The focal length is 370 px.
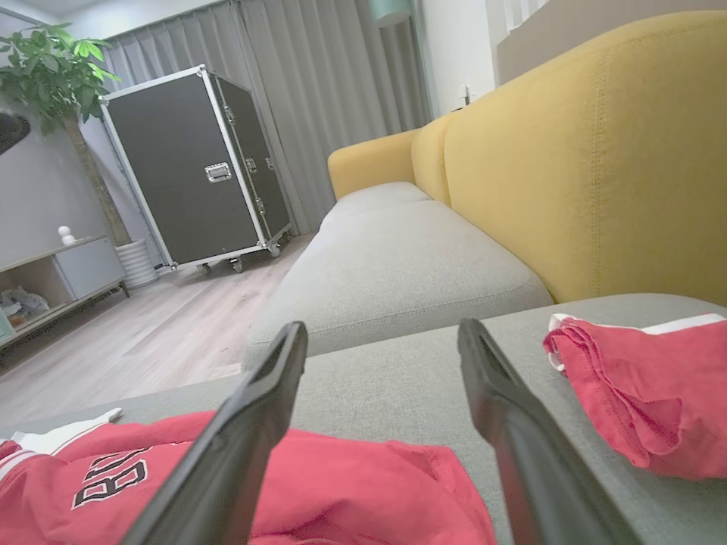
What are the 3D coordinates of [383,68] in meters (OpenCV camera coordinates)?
(0.178, -1.778, 3.382)

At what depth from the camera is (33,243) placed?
258.0cm

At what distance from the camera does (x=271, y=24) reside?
332.7 cm

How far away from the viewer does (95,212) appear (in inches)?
125.48

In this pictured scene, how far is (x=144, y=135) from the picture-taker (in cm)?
248.4

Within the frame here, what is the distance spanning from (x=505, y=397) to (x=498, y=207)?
0.88 metres

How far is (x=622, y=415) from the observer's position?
205 mm

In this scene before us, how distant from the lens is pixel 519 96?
2.410ft

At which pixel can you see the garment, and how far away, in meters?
[347, 484], 0.199 meters

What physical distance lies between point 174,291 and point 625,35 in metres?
2.83

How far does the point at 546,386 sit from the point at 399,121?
138.65 inches

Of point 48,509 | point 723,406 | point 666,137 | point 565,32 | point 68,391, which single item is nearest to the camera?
point 723,406

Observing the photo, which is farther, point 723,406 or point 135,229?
point 135,229

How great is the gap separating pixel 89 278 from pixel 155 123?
1107mm

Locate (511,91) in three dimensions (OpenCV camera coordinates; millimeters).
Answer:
(309, -378, 791)

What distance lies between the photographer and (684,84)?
457 mm

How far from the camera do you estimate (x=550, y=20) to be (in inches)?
44.70

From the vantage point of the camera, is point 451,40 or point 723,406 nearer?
point 723,406
